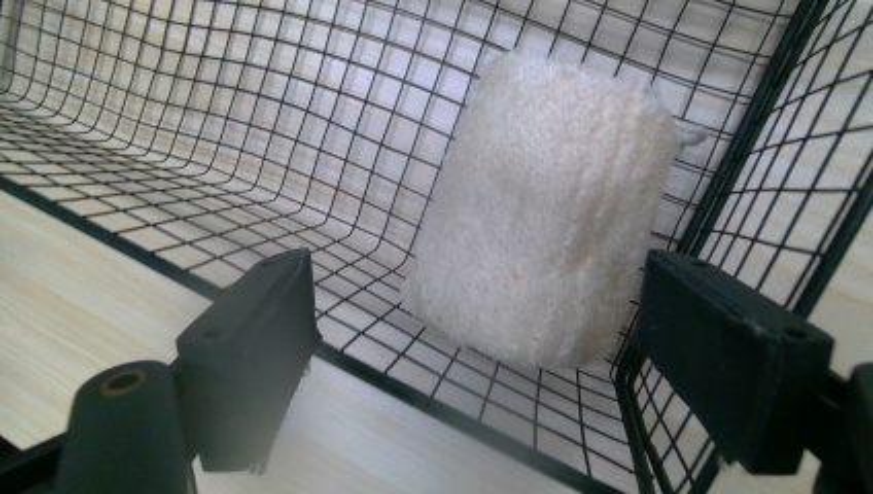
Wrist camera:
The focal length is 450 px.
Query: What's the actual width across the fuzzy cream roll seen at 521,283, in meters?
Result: About 0.060 meters.
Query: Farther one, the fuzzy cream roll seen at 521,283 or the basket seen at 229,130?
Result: That's the basket.
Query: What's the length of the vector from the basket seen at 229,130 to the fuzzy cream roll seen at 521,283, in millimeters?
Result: Approximately 167 millimeters.
